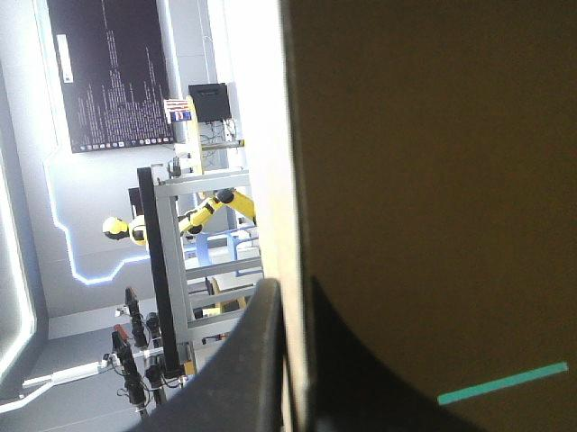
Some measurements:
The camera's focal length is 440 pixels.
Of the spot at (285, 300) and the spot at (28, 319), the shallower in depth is the spot at (285, 300).
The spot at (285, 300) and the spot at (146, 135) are 4.07 m apart.
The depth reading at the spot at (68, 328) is 4.06 m.
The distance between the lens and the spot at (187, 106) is 3.33 m.
